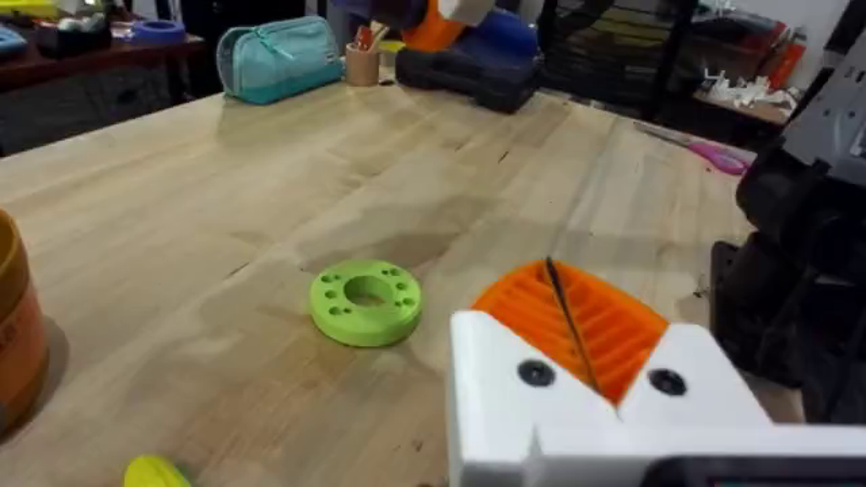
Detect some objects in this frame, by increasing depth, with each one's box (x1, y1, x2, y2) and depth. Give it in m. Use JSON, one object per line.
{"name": "green round disc", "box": [310, 260, 422, 346], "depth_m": 0.406}
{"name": "teal pencil case", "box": [216, 16, 344, 104], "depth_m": 0.700}
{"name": "pink scissors", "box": [635, 122, 751, 176], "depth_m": 0.787}
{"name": "wooden pencil cup", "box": [345, 45, 380, 87], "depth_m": 0.825}
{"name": "blue tape roll", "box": [131, 20, 187, 43], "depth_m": 1.174}

